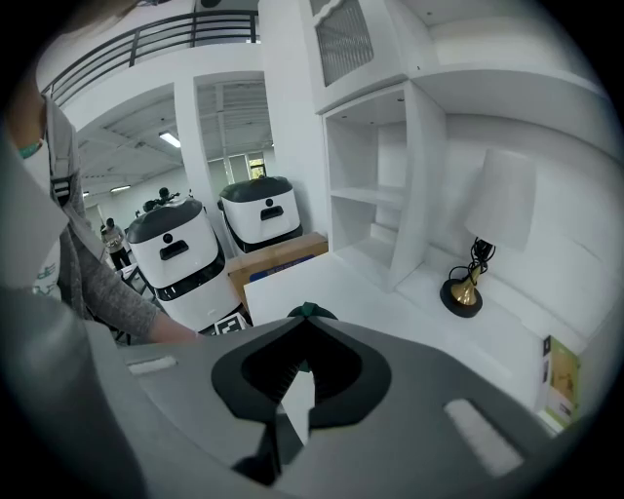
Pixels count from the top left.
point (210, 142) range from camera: 3.003 metres
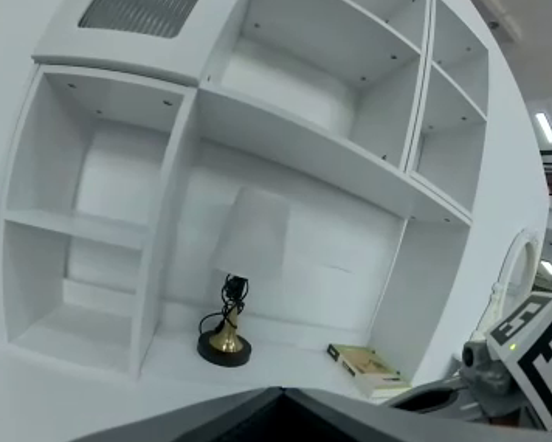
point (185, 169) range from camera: 0.471 metres
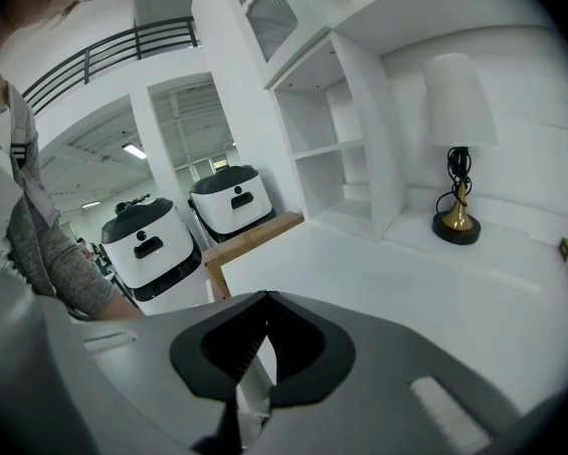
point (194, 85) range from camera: 1.257 metres
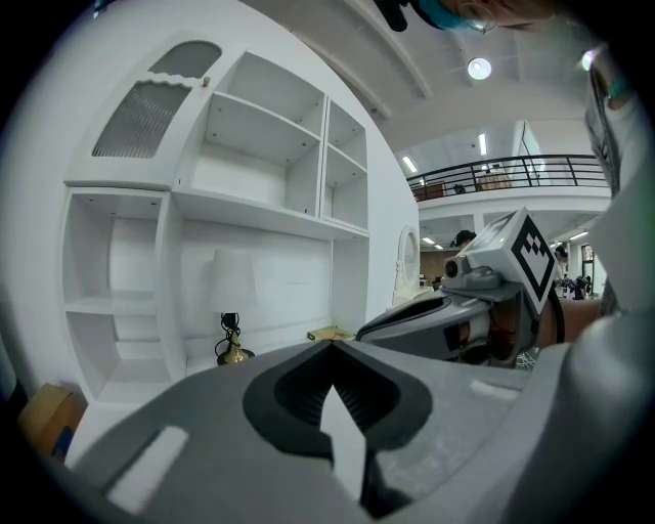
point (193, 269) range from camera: 0.434 metres
